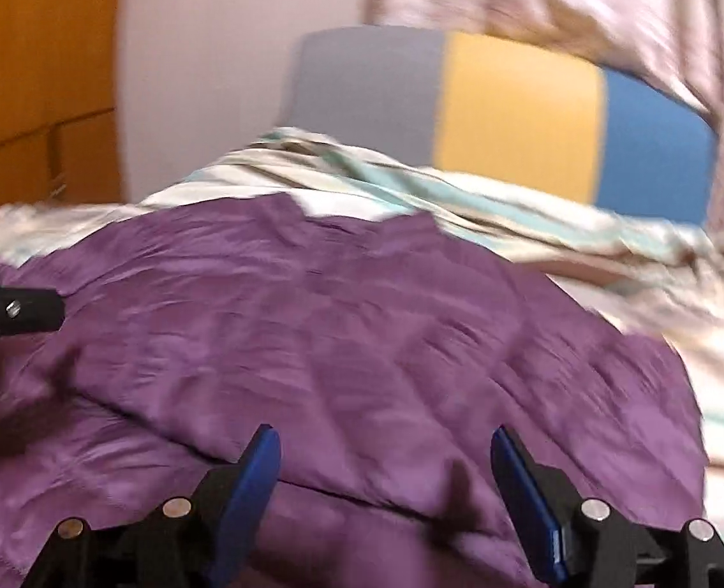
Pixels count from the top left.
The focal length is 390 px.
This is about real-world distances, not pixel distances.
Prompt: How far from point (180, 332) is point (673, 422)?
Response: They're about 28.3 centimeters apart.

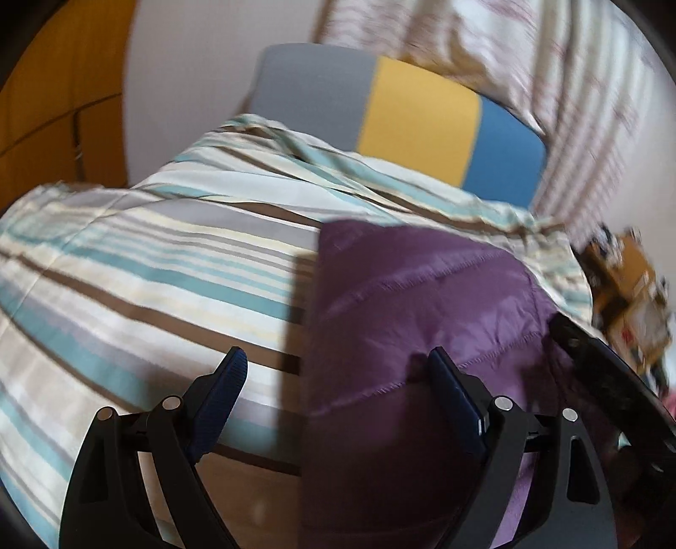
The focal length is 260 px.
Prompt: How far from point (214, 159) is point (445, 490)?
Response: They're about 60.2 centimeters apart.

